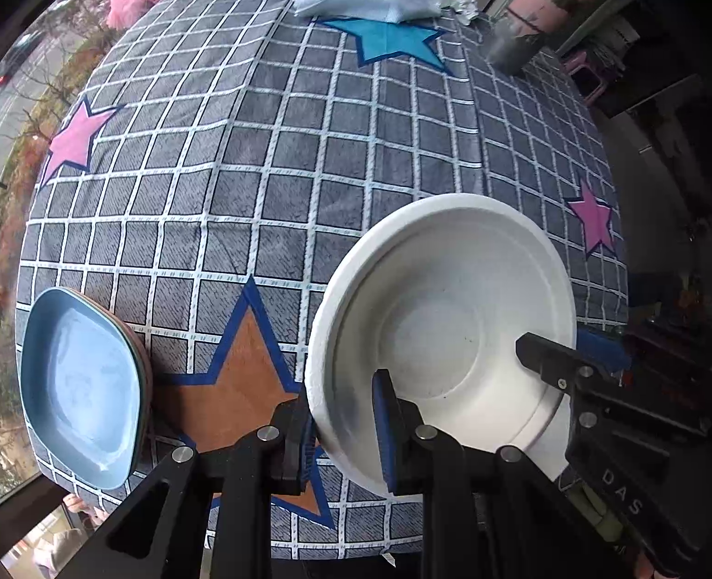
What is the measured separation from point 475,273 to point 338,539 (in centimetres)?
21.5

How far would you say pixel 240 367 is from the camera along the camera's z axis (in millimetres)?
165

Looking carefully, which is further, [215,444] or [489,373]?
[215,444]

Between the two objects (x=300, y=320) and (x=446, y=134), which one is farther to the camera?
(x=446, y=134)

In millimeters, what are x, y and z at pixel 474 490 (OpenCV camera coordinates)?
(33, 54, 58)

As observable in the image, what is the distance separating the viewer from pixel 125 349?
12.3 cm

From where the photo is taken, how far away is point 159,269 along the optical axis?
0.527 ft

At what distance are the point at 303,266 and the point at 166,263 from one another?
0.316 ft

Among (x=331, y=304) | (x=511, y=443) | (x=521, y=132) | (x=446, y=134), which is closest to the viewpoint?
(x=331, y=304)

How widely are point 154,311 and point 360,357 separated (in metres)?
0.143

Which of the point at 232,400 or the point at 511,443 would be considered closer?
the point at 511,443

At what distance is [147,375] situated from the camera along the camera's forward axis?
134 millimetres

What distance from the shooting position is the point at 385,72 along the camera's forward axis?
0.690 feet

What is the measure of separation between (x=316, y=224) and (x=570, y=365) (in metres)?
0.167

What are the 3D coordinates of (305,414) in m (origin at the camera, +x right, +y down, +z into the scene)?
(-0.017, 0.041, 0.086)

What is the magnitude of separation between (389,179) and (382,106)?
0.245ft

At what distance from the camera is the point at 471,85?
22.9 centimetres

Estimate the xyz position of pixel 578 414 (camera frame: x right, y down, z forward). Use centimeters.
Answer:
(8.7, 4.6, 7.7)

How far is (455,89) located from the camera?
22.5 cm

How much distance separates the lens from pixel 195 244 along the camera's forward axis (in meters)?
0.168

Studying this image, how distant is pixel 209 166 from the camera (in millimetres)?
169

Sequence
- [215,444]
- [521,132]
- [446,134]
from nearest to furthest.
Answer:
[215,444], [446,134], [521,132]

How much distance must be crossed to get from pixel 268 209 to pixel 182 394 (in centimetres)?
13.8
